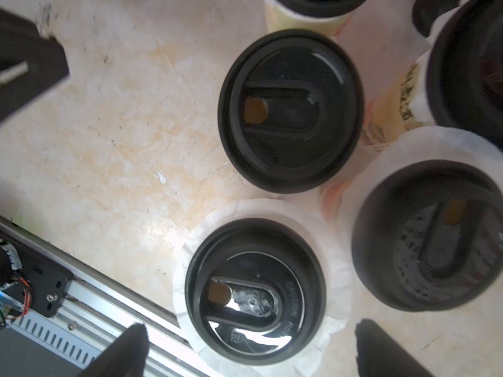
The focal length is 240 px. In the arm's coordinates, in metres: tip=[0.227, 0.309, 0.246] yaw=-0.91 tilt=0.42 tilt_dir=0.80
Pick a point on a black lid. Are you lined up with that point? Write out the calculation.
Black lid: pixel (256, 292)
Going straight down, the gripper lands at: (256, 292)
Error right in the image ≈ 0.001 m
Error up in the image ≈ -0.001 m
Image right, in the arm's axes = (cos(yaw), sin(yaw)) = (cos(-0.91), sin(-0.91)) = (0.614, -0.790)
Image up, in the arm's axes = (-sin(yaw), cos(yaw)) = (0.790, 0.614)
Move = error right × image right + error up × image up = 0.001 × (0.614, -0.790) + (-0.001) × (0.790, 0.614) = (0.000, -0.001) m
Goal = tip + move = (0.227, 0.309) + (0.000, -0.001) = (0.227, 0.308) m
Distance to move = √(0.000² + (-0.001)²) = 0.001 m
Lined up (within 0.02 m)? 0.001 < 0.02, so yes
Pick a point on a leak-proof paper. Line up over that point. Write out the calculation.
Leak-proof paper: pixel (230, 371)
Going straight down, the gripper lands at: (256, 292)
Error right in the image ≈ -0.017 m
Error up in the image ≈ -0.058 m
Image right, in the arm's axes = (cos(yaw), sin(yaw)) = (cos(-0.91), sin(-0.91)) = (0.614, -0.790)
Image up, in the arm's axes = (-sin(yaw), cos(yaw)) = (0.790, 0.614)
Move = error right × image right + error up × image up = -0.017 × (0.614, -0.790) + (-0.058) × (0.790, 0.614) = (-0.056, -0.022) m
Goal = tip + move = (0.227, 0.309) + (-0.056, -0.022) = (0.171, 0.287) m
Distance to move = √((-0.056)² + (-0.022)²) = 0.060 m
Lined up already (within 0.02 m)? 0.060 ≥ 0.02, so no
